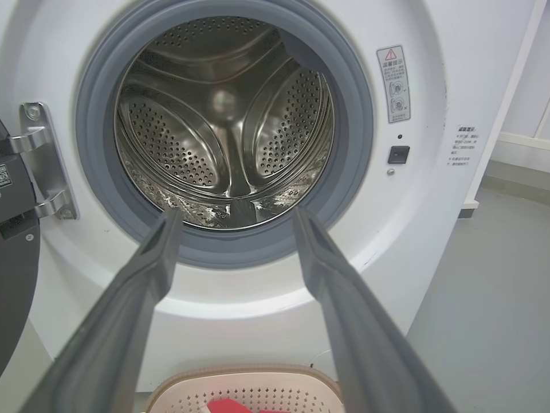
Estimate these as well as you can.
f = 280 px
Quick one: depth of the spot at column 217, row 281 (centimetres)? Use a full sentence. Relative to the camera, the spot at column 217, row 281 sits at a depth of 41.7 cm.
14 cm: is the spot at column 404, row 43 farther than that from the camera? yes
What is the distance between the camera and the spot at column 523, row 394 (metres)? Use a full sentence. Looking through the camera, the spot at column 523, row 394 is about 0.587 m away.
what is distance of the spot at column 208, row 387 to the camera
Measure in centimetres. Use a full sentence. The distance from the camera to the spot at column 208, row 387 is 44.5 cm.
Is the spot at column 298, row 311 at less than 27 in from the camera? yes
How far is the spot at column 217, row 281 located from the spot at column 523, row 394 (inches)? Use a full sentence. A string stretched from the spot at column 217, row 281 to the spot at column 523, row 394 would measure 25.9 in.
